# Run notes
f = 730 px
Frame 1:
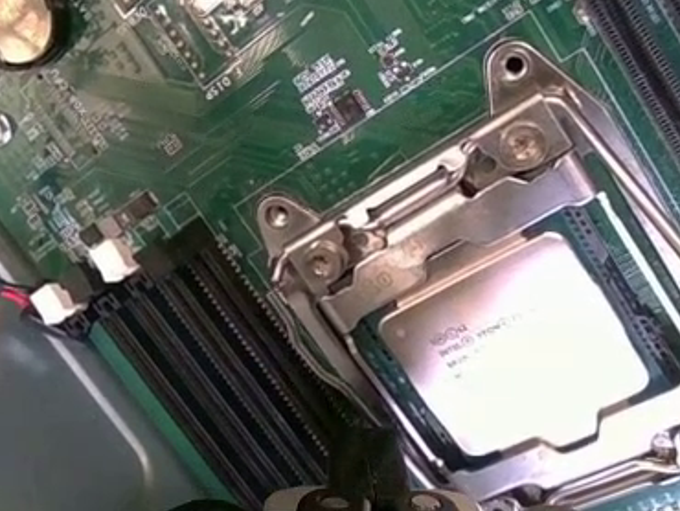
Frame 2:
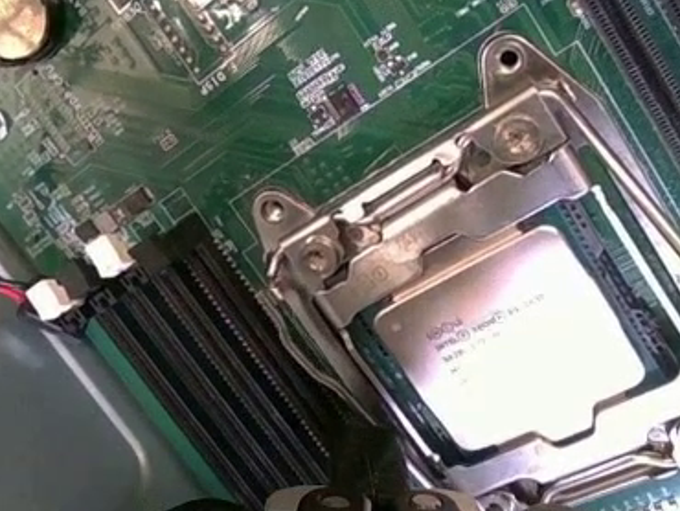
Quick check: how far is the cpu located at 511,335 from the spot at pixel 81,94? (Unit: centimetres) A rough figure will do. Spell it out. eleven centimetres
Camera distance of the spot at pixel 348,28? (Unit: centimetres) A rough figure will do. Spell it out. fourteen centimetres
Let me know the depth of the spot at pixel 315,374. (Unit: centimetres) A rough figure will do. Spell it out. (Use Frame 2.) seventeen centimetres
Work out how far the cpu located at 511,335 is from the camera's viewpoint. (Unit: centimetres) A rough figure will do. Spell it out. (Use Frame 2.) fifteen centimetres
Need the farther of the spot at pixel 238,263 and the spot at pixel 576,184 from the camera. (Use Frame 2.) the spot at pixel 238,263
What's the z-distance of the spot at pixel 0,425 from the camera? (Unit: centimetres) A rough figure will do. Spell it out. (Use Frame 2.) fifteen centimetres
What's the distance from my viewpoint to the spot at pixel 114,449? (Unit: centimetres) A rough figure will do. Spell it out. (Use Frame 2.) eighteen centimetres
